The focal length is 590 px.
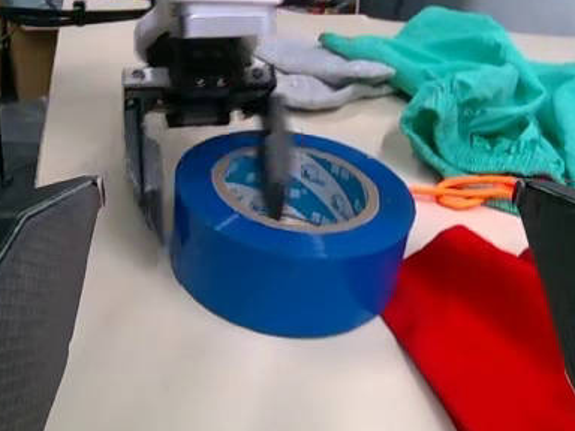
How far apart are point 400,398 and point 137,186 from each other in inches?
5.95

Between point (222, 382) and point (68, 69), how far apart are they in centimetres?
34.1

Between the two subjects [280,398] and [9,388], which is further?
[280,398]

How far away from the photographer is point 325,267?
0.241 meters

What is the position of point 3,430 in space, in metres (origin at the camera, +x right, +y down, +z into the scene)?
(-0.032, 0.024, 0.067)

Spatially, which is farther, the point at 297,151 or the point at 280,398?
the point at 297,151

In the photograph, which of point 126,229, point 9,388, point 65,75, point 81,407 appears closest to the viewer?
point 9,388

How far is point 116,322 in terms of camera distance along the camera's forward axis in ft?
0.817

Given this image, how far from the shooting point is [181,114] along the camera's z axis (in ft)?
0.951

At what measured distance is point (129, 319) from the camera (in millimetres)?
252

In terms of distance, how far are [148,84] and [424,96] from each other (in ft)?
0.698

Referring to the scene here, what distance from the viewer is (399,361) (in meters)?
0.254

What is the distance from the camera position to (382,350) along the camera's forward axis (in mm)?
258

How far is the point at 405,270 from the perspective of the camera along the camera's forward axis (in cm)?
30.4

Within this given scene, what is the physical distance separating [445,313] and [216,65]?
0.518 feet

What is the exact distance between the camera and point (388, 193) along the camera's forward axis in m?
0.293

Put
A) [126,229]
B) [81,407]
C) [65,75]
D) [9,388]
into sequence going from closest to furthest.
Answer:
[9,388], [81,407], [126,229], [65,75]

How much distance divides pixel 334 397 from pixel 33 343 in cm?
17.6

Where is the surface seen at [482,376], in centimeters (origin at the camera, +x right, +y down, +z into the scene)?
(8.0, 6.5, 24.8)

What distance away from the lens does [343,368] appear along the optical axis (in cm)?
24.7

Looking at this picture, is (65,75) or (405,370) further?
(65,75)

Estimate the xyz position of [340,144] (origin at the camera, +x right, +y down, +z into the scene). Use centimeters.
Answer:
(3.0, -4.1, 33.6)

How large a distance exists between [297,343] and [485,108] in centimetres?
25.9
